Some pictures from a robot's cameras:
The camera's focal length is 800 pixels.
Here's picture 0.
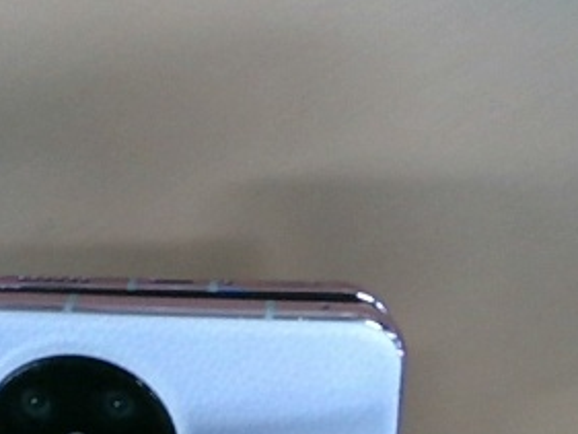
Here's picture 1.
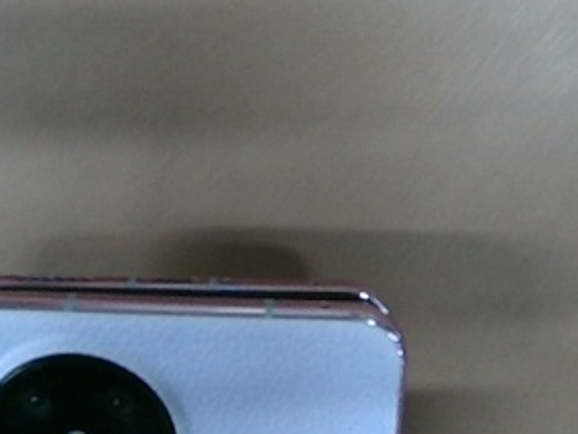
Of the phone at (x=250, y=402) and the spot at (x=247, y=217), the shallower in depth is the phone at (x=250, y=402).
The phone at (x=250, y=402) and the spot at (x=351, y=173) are 2 inches apart.
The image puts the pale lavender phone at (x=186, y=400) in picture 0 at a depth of 5 inches.
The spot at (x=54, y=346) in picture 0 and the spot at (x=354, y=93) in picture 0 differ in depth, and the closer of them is the spot at (x=54, y=346) in picture 0.
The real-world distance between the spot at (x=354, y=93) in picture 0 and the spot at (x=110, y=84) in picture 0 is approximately 2 inches.
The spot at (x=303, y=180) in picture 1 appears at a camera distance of 6 inches.
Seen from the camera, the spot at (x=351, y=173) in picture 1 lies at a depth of 6 inches.
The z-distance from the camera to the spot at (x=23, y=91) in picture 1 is 6 inches.
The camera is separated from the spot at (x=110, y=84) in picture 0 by 7 inches.
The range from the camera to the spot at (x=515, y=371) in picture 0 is 8 inches.
